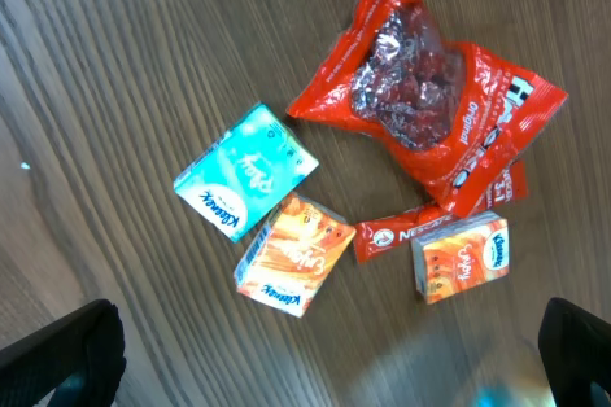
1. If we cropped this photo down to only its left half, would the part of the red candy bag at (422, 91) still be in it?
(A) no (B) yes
(A)
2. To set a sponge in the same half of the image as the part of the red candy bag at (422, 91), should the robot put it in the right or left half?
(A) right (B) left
(A)
